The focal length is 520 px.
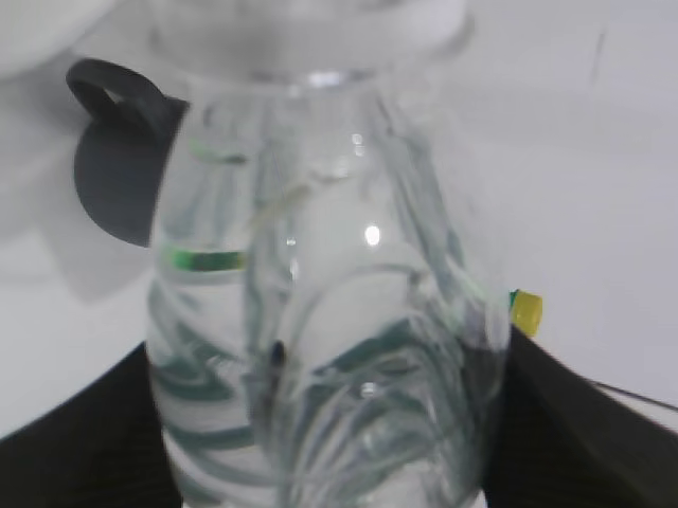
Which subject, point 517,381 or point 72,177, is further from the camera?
point 72,177

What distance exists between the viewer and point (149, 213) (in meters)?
0.259

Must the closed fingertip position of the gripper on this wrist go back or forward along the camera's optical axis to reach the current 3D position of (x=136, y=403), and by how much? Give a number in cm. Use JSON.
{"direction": "back", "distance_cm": 4.3}

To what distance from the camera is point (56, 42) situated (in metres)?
0.252

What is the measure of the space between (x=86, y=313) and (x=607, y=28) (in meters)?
0.449

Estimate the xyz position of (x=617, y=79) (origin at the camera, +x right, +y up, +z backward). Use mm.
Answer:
(227, 128, -432)

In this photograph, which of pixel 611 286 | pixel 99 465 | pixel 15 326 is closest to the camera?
pixel 99 465

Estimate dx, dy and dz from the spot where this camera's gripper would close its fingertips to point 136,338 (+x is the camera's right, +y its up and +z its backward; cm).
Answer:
(-12.7, -3.9, -20.6)

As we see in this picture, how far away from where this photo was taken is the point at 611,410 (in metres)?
0.077

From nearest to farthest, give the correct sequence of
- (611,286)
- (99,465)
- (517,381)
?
1. (99,465)
2. (517,381)
3. (611,286)

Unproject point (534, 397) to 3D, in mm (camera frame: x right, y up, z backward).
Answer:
(30, -25, -81)

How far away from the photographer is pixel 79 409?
0.076m

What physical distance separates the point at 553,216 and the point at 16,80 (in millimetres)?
381

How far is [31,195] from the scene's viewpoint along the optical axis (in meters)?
0.257

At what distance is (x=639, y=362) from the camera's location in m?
0.406

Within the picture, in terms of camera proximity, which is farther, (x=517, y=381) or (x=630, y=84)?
(x=630, y=84)

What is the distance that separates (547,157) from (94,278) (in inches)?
14.03

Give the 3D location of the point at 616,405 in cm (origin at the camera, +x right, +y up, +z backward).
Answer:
(4.1, -2.6, -7.9)

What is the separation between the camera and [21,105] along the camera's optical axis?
245mm

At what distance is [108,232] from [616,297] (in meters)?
0.372

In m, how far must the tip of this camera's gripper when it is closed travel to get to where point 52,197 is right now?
0.210

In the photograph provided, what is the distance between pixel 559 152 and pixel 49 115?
0.373 meters

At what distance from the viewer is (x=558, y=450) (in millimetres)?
72

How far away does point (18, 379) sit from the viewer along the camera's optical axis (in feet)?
0.887

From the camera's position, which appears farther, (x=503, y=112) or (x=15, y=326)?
(x=503, y=112)

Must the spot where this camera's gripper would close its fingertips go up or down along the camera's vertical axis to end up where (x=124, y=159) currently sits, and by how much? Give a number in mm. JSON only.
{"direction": "up", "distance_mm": 63}

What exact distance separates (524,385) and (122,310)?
0.929 feet
